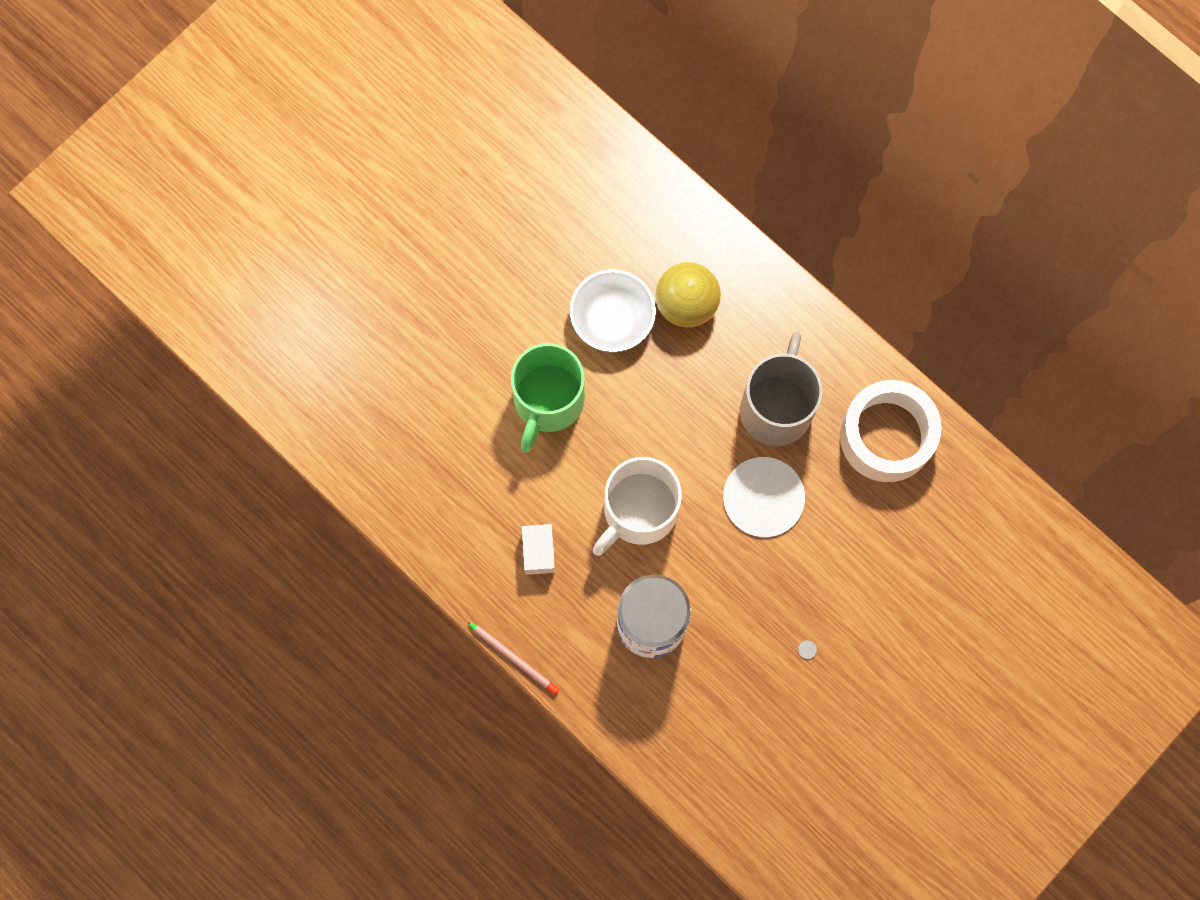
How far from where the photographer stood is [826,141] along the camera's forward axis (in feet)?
7.638

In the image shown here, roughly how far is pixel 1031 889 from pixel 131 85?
1.333 metres

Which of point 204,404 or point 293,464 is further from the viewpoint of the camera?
point 204,404

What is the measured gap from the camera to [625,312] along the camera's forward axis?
204.2 cm

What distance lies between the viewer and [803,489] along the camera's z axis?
1.998 meters

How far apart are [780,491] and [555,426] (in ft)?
0.836

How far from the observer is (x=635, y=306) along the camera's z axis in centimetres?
204.2

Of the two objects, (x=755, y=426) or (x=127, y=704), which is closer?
(x=755, y=426)

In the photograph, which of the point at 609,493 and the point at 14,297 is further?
the point at 14,297

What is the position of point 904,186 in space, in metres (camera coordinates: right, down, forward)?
(0.374, -0.324, 2.255)

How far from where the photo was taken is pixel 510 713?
112.30 inches

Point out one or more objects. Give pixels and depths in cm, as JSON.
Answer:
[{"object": "mug", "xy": [640, 503], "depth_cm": 199.4}, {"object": "can", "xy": [653, 615], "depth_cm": 186.1}]

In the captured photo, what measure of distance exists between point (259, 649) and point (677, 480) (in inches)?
45.79

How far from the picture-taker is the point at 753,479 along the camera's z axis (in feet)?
6.564

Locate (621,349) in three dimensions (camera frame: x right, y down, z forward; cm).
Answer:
(2.3, -11.0, 200.5)

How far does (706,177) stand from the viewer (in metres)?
2.775

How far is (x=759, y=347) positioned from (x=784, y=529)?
20.7 centimetres

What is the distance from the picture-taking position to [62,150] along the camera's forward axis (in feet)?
6.846
